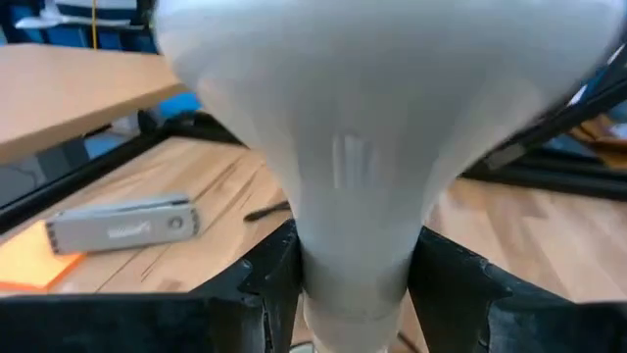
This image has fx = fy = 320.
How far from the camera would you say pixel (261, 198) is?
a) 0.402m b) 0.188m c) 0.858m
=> a) 0.402m
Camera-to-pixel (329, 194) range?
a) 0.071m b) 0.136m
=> a) 0.071m
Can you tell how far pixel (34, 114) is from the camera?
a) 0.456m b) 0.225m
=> a) 0.456m
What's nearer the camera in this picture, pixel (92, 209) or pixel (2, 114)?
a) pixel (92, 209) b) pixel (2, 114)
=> a) pixel (92, 209)
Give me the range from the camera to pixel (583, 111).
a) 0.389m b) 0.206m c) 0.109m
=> a) 0.389m
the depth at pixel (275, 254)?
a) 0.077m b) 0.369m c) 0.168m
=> a) 0.077m
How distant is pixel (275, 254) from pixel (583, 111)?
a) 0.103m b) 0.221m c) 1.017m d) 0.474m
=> d) 0.474m
